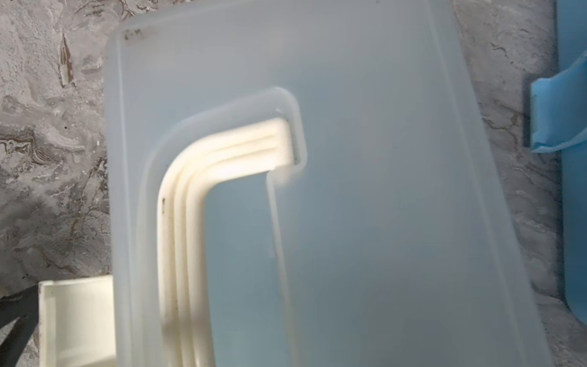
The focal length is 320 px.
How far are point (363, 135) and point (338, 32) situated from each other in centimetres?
4.2

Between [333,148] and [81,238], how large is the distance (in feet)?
0.729

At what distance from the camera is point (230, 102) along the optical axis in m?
0.127

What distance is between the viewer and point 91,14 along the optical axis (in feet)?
1.006

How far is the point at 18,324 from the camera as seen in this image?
6.23 inches

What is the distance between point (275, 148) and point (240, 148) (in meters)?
0.013

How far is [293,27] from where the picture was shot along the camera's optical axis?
140 mm

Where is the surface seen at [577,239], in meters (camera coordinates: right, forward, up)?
(0.172, 0.230, -0.035)

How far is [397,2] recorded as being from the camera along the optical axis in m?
0.146

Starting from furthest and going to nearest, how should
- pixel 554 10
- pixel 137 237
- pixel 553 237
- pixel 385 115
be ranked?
pixel 554 10, pixel 553 237, pixel 385 115, pixel 137 237

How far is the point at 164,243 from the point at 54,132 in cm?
23.8

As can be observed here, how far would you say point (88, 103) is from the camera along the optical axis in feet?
0.909

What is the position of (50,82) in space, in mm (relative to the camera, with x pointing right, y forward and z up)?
(-230, 283, 89)

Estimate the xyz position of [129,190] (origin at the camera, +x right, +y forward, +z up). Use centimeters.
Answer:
(-6.1, 11.3, -0.2)

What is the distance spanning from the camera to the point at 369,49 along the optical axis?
13.8 cm

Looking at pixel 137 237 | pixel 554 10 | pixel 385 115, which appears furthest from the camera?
pixel 554 10

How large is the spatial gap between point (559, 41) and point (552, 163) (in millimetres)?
83

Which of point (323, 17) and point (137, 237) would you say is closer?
point (137, 237)

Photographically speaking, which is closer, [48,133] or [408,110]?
[408,110]

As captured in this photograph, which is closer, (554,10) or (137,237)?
(137,237)

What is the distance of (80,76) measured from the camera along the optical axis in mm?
286

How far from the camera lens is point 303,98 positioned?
0.427 ft

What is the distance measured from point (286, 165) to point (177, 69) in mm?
58
